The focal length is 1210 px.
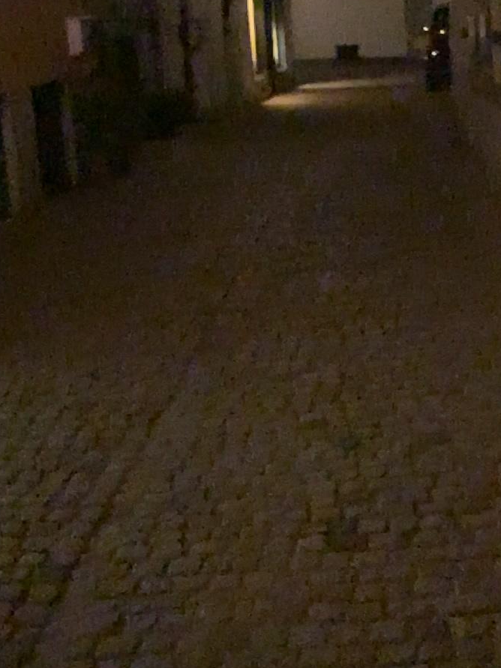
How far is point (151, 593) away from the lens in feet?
10.9

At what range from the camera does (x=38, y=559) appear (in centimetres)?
358

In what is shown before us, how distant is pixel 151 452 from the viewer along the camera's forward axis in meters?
4.35

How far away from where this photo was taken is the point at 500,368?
4838 mm

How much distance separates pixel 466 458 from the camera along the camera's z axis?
3.99 meters

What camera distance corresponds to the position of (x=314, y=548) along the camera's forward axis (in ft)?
11.4
